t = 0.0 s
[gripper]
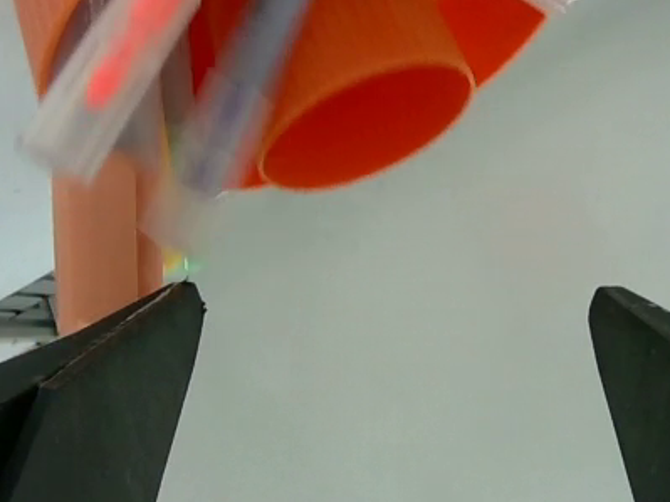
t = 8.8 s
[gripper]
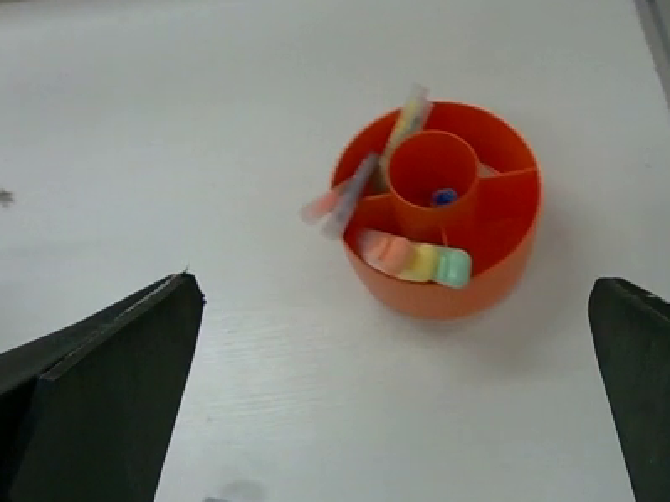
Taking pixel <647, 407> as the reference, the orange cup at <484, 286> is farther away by 31.7 centimeters.
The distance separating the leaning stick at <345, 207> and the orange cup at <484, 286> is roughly 10.5 centimeters.
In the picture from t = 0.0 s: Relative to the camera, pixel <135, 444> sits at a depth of 12.0 centimeters.
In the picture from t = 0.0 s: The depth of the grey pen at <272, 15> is 13.6 centimeters.
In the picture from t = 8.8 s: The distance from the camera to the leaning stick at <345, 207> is 42.5 centimeters.
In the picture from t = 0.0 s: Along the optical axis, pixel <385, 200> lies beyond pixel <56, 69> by 39.4 centimeters.
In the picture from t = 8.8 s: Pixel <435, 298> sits 43.4 centimeters from the camera.
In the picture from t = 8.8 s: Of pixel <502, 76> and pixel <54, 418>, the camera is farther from pixel <502, 76>.
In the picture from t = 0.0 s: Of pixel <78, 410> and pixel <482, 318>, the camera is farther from pixel <482, 318>.
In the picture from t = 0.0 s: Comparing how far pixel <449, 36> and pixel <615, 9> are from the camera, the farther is pixel <615, 9>.
